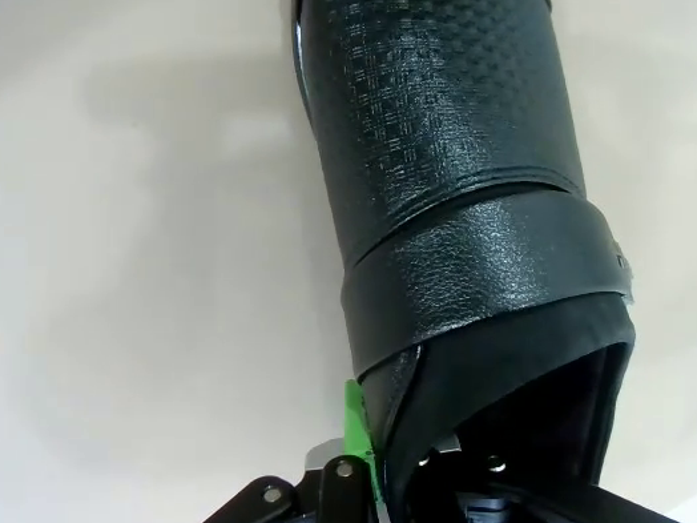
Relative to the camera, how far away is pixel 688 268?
219mm

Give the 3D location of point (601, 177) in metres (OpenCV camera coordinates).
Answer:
(0.110, -0.037, 0.187)

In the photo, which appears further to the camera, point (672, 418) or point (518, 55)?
point (672, 418)

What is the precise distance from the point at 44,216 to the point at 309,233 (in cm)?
9.8

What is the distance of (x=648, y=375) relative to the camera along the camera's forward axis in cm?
24.2

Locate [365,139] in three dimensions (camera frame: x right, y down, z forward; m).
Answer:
(0.004, -0.027, 0.105)

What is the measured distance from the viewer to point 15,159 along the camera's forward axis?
0.139m

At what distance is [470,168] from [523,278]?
1.00 inches

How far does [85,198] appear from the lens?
150 millimetres

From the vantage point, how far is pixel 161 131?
14.8 cm

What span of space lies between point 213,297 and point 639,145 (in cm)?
19.3

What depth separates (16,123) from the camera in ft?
0.442

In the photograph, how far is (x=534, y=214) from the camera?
0.304 ft

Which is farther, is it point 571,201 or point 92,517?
point 92,517

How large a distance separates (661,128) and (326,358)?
0.185m

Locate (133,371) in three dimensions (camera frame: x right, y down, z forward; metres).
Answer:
(-0.086, 0.044, 0.177)

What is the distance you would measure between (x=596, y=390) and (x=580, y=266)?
3.6 centimetres

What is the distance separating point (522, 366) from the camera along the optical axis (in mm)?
87

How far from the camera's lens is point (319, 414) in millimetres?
201

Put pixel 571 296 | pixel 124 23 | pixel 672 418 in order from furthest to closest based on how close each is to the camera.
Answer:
1. pixel 672 418
2. pixel 124 23
3. pixel 571 296

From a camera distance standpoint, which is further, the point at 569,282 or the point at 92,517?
the point at 92,517

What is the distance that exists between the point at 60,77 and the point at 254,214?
85mm

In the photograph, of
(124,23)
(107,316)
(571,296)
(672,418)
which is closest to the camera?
(571,296)
